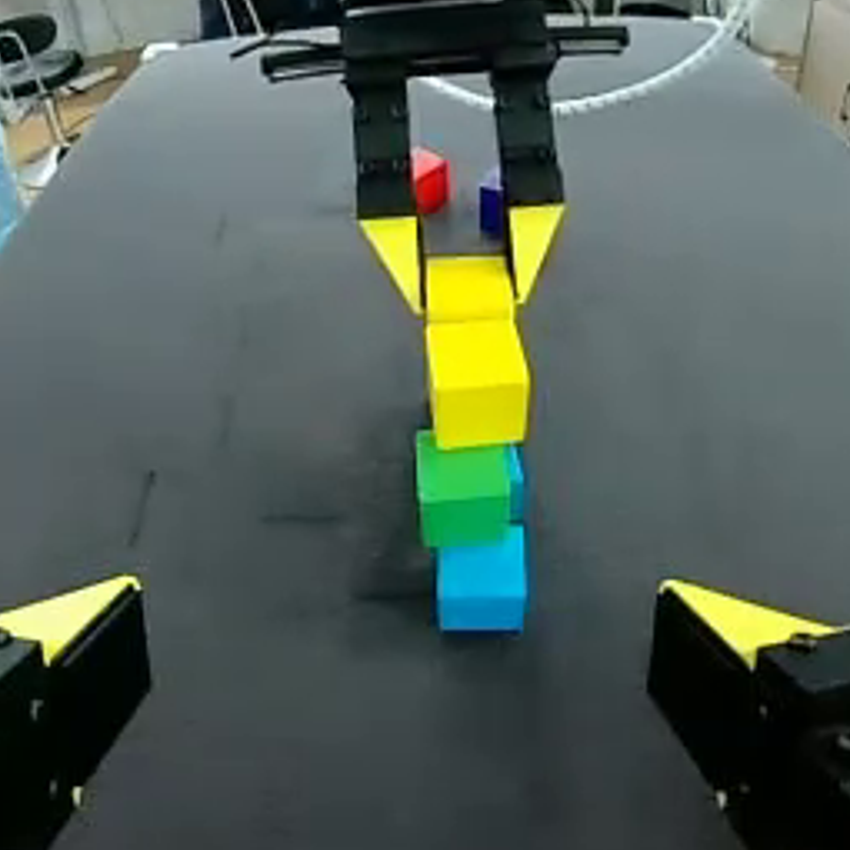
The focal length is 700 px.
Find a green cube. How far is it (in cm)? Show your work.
Position in the image: (465, 488)
Opposite edges: (418, 490), (511, 490)
Size in the image = 511 - 418 = 93 px
Actual size ~ 3.0 cm
Distance = focal length * actual size / size in the image = 700 * 3.0 / 93 = 22.6 cm
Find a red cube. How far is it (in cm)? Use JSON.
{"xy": [435, 178], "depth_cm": 44.1}
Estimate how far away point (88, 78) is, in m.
2.883
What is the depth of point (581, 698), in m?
0.222
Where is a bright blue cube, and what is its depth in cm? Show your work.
Position in the image: (478, 578)
Opposite edges: (438, 578), (525, 578)
Size in the image = 525 - 438 = 87 px
Actual size ~ 3.0 cm
Distance = focal length * actual size / size in the image = 700 * 3.0 / 87 = 24.1 cm
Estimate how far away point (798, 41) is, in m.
1.990
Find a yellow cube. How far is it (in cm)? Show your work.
Position in the image: (478, 361)
Opposite edges: (476, 323), (481, 446)
Size in the image = sqrt((481 - 476)**2 + (446 - 323)**2) = 123 px
Actual size ~ 4.1 cm
Distance = focal length * actual size / size in the image = 700 * 4.1 / 123 = 23.3 cm
